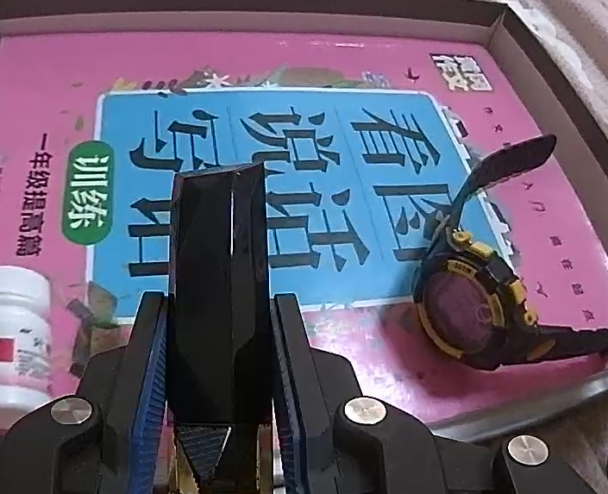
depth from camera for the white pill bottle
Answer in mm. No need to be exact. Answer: Approx. 132 mm
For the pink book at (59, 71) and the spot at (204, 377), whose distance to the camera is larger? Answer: The pink book at (59, 71)
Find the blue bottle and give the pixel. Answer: I don't see any blue bottle in this image.
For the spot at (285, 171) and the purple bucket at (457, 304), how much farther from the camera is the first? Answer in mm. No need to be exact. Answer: I can't tell, because I don't see any purple bucket.
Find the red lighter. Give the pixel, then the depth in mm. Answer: I don't see the red lighter anywhere in the frame.
